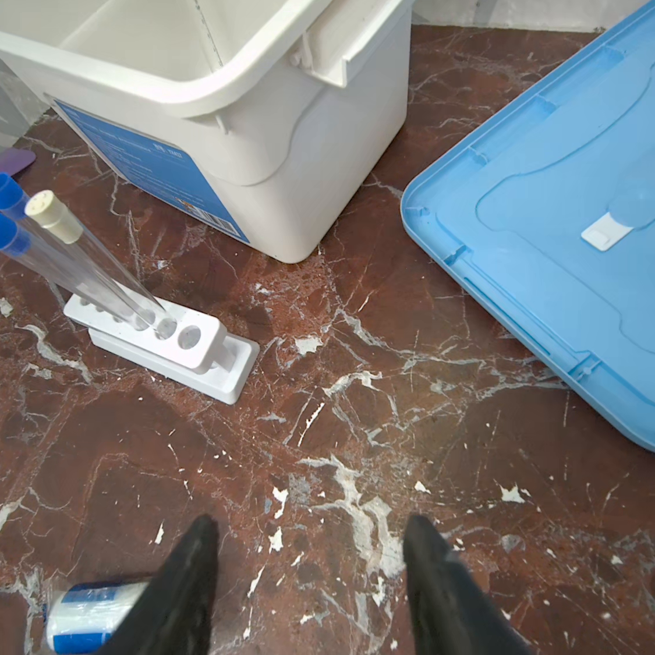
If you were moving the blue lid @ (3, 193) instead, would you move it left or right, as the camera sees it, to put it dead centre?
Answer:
Right.
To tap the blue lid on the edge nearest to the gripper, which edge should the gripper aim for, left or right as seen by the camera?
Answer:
Right.
